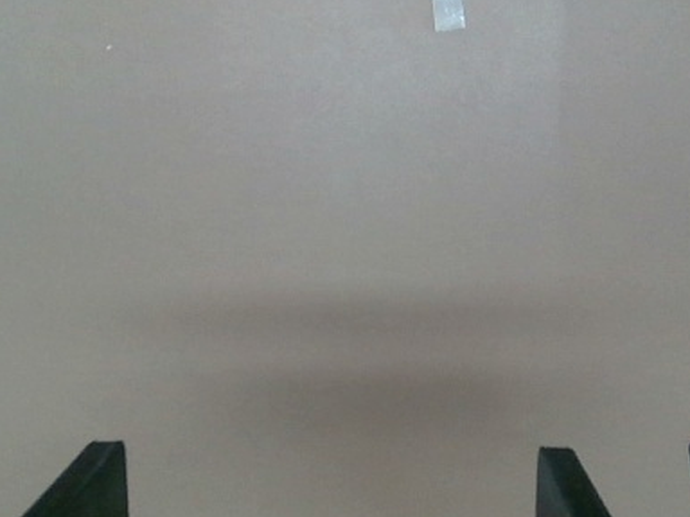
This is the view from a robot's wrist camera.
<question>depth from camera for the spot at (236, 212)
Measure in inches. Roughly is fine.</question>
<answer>Somewhere near 23 in.</answer>
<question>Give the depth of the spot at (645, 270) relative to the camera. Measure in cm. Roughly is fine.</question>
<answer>The camera is 56 cm from the spot at (645, 270).</answer>
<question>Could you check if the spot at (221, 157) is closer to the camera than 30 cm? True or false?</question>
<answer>False</answer>
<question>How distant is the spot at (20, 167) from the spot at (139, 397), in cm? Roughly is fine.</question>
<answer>They're about 22 cm apart.</answer>
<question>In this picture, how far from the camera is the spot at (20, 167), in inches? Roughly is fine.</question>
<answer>I'd estimate 23 in.</answer>
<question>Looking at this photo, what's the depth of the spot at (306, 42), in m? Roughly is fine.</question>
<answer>It's about 0.55 m away.</answer>
